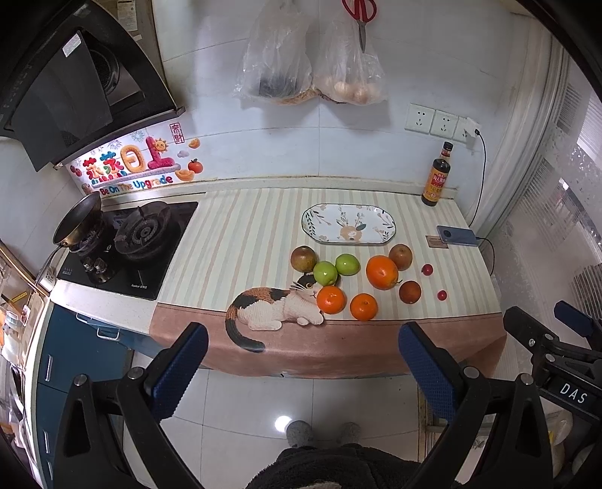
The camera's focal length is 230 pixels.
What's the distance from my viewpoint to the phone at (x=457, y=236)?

Roughly 639 mm.

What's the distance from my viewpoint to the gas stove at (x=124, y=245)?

Roughly 619 mm.

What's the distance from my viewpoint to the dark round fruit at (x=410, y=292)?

Roughly 493 mm.

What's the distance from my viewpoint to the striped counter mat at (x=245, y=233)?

Roughly 672 mm.

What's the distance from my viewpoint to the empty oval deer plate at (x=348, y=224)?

Roughly 674 mm.

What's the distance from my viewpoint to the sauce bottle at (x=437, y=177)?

Roughly 638 mm.

